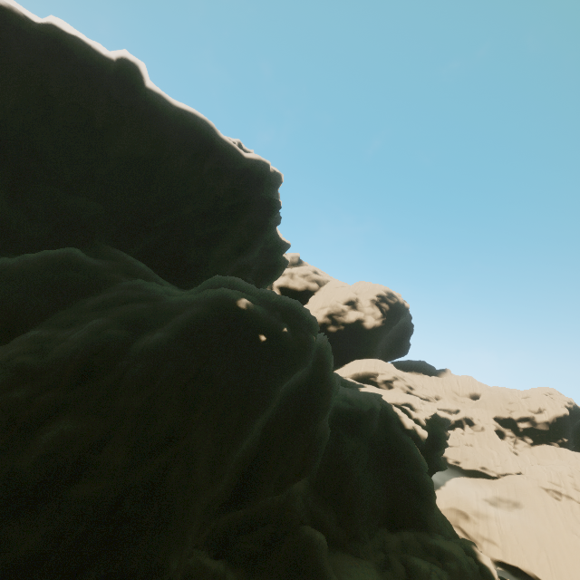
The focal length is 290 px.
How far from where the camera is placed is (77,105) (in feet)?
77.8

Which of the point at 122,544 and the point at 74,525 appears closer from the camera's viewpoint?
the point at 74,525

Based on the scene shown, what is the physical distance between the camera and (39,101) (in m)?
21.9

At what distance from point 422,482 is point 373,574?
11470 millimetres

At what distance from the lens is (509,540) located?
3666cm

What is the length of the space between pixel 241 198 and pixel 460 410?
190 feet

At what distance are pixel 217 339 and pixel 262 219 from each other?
2637cm

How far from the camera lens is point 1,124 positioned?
21156 mm

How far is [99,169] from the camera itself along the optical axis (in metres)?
25.3

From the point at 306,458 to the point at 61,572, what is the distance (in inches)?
455

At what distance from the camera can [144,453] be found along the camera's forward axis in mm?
9508

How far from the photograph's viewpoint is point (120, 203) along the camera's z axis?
26.5 m

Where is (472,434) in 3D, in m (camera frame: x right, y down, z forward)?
(33.94, 26.87, 53.91)

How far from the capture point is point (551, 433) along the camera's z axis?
53.6m

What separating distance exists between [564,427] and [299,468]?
64.7m

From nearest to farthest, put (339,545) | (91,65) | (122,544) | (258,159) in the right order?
1. (122,544)
2. (339,545)
3. (91,65)
4. (258,159)

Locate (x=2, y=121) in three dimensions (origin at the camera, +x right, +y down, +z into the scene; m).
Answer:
(-21.02, -12.28, 21.19)

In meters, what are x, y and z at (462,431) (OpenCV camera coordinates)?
(32.74, 26.90, 55.00)

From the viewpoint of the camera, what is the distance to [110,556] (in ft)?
30.2

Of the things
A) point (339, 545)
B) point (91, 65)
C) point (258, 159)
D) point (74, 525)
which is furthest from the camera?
point (258, 159)

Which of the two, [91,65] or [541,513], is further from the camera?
[541,513]

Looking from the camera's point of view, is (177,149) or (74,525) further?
(177,149)

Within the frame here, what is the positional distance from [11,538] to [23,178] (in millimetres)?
23901
